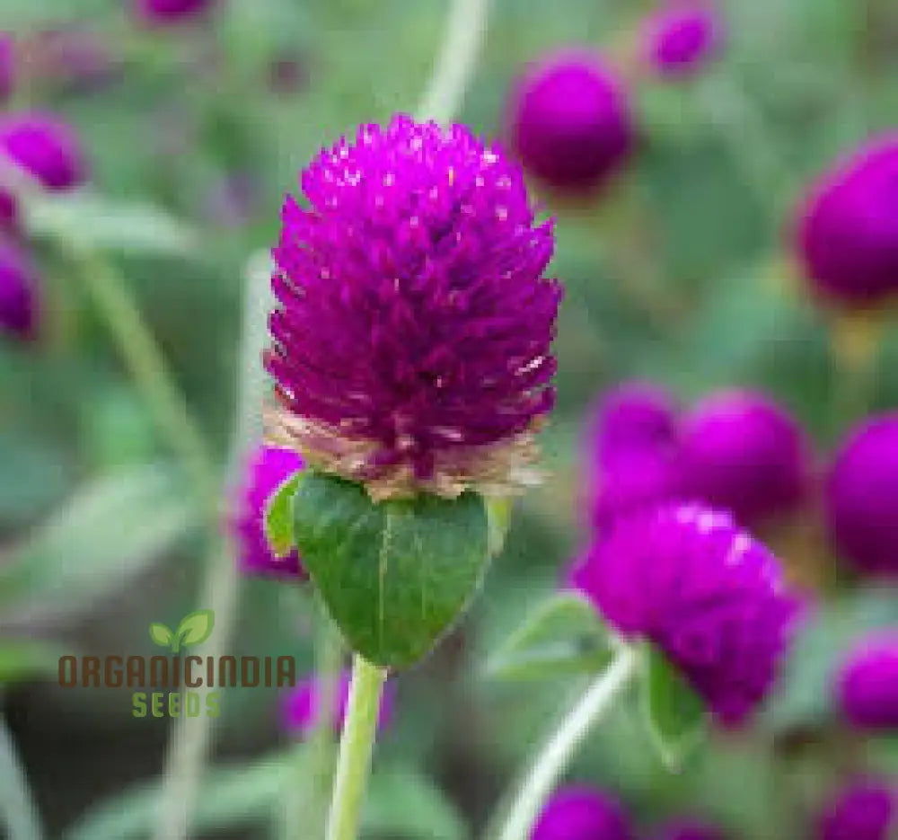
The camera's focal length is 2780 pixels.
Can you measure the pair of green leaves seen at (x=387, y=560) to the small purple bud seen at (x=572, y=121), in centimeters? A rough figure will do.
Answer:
22 cm
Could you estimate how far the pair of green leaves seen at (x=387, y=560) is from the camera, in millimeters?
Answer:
201 mm
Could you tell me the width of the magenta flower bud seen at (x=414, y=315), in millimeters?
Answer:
21 mm
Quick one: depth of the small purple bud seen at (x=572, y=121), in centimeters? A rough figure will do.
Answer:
42 cm
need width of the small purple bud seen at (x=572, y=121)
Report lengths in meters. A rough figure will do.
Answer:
0.02 m
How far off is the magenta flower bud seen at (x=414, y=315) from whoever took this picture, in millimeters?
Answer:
200 mm
